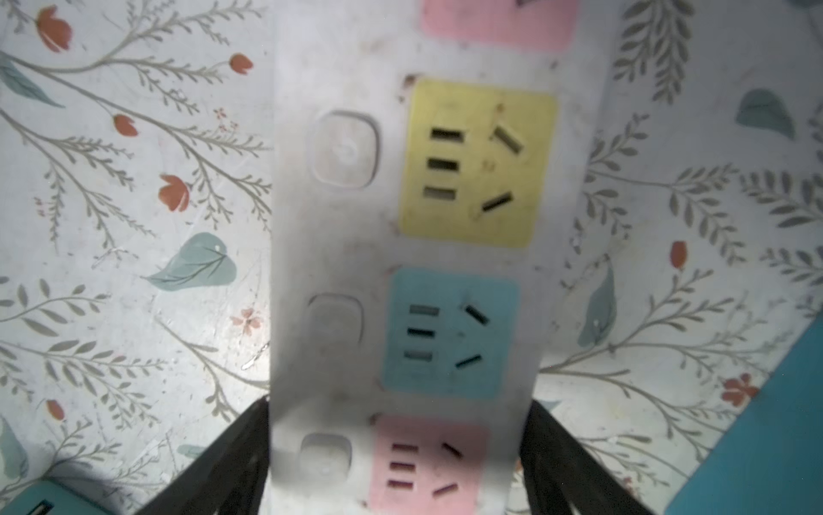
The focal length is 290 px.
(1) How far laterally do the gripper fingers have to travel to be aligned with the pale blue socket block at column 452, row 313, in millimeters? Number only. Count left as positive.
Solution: -16
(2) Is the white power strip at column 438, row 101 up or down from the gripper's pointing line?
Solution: up
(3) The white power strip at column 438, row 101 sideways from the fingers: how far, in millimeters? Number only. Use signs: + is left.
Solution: -11
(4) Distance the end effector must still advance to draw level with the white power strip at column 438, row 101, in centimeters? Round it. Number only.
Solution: 1
